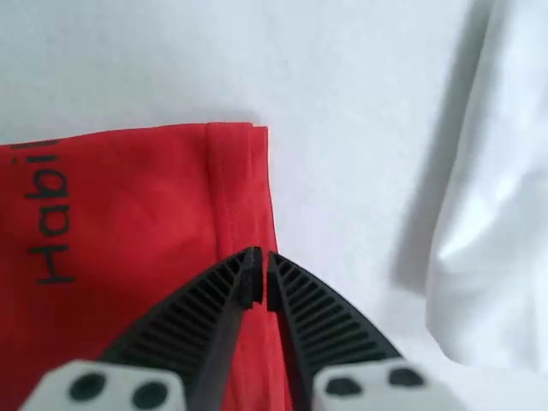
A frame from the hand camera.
- distance from camera to the point at <49, 214>?
Options: 8.3 cm | 15.0 cm | 2.6 cm | 4.6 cm
- 15.0 cm
- How far into the scene is the point at <325, 160>, counting from the camera?
Options: 16.6 cm | 24.0 cm | 34.7 cm
- 16.6 cm
- camera to the point at <512, 195> distance pls
Options: 7.7 cm | 1.8 cm | 16.2 cm | 3.7 cm
- 16.2 cm
- In this picture, how far from the camera is the white shirt at <501, 215>?
Options: 28.0 cm | 16.0 cm | 5.2 cm | 9.1 cm
- 16.0 cm
- What's the camera's distance to the point at <75, 311>?
Options: 15.7 cm | 48.5 cm | 27.6 cm | 85.1 cm
- 15.7 cm
- what depth is the point at <359, 132> at
Options: 24.1 cm | 16.2 cm
- 16.2 cm
